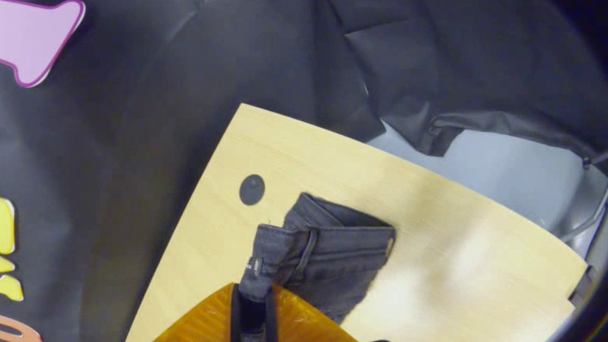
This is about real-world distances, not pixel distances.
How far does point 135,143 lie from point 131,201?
12.8 cm

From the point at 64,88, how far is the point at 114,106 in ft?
0.317

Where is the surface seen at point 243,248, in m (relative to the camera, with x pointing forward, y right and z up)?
(0.379, -0.096, -0.144)

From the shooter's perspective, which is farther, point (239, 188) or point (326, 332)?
point (239, 188)

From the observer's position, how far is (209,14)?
1.124 ft

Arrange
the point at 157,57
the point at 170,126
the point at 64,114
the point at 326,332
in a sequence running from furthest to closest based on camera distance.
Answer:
the point at 170,126
the point at 157,57
the point at 64,114
the point at 326,332

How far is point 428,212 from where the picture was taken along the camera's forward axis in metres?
0.252

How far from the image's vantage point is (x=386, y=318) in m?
0.235

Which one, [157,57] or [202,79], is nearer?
[157,57]

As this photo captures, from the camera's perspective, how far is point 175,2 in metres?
0.288

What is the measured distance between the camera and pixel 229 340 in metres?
0.072

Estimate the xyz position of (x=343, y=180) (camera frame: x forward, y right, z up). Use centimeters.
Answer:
(32.4, 5.3, -1.3)

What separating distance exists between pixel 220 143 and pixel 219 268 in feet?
0.929

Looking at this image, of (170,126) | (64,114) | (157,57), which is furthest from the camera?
(170,126)

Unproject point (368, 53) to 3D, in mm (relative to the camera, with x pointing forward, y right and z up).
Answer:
(674, 218, 404)

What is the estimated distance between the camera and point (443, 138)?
0.917 meters

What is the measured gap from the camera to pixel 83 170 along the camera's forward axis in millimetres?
283

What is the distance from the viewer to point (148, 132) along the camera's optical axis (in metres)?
0.366

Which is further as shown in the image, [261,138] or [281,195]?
[261,138]

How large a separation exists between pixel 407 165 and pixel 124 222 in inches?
19.37

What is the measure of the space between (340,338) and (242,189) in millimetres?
364

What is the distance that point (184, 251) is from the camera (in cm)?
45.2

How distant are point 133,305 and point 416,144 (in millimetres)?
1187
